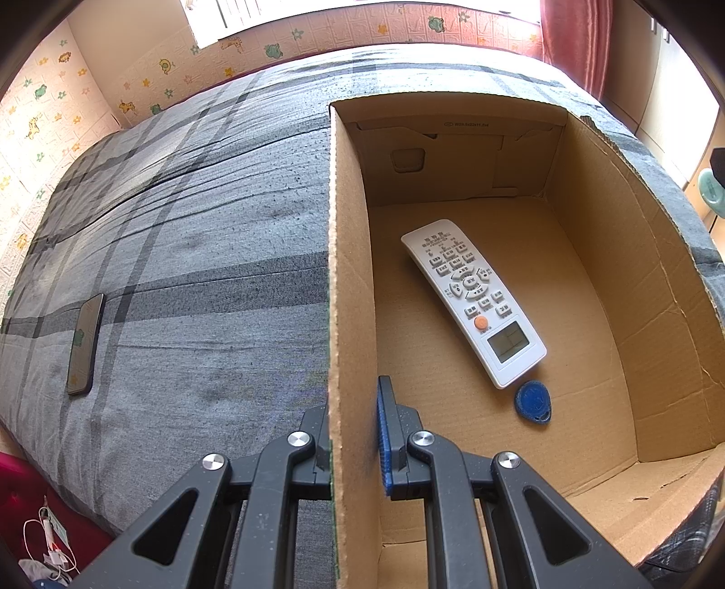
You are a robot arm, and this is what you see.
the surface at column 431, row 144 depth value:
0.200 m
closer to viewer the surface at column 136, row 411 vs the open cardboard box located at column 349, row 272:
the open cardboard box located at column 349, row 272
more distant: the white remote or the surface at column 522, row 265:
the surface at column 522, row 265
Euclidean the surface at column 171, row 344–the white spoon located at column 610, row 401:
white spoon not found
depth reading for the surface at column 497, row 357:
0.162 m
